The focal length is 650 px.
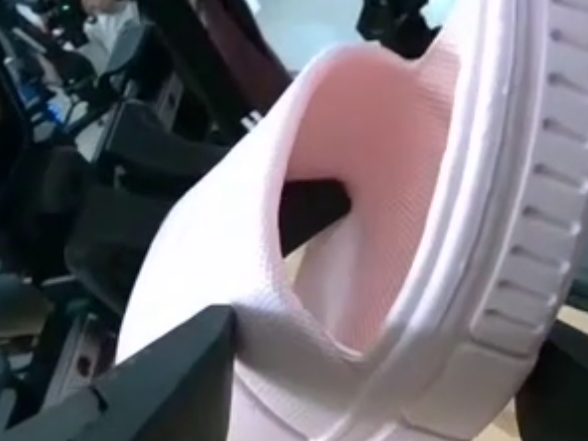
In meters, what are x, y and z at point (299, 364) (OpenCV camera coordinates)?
(0.001, 0.022, 0.101)

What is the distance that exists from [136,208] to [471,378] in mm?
145

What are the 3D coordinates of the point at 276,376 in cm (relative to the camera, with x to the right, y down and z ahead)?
(-0.3, 2.5, 10.5)

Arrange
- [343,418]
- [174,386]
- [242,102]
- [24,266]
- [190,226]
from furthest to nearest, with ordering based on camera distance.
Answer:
[242,102], [24,266], [190,226], [343,418], [174,386]

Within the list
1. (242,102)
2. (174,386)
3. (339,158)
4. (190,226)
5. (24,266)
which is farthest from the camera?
(242,102)

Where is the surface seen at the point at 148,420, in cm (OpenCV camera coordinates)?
(-1.5, 2.1, 6.9)

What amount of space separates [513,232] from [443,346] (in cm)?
1.9

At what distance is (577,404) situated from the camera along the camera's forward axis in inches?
3.06

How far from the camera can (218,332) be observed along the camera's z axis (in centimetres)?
9.5

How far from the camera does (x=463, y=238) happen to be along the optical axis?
87mm

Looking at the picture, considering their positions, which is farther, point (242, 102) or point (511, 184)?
point (242, 102)

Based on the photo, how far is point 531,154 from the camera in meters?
0.09

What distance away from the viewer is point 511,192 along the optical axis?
8.8 centimetres

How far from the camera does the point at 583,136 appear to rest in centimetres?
8.8

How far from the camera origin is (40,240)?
0.753ft

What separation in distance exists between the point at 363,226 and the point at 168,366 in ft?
0.33

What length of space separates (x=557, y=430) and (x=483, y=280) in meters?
0.02

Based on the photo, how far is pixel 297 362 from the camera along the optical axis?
0.10 m

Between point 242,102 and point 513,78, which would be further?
point 242,102

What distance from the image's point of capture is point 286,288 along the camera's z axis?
0.10 metres

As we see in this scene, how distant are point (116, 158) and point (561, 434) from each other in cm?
17.4

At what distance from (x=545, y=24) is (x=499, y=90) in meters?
0.01

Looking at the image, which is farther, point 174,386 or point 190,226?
point 190,226
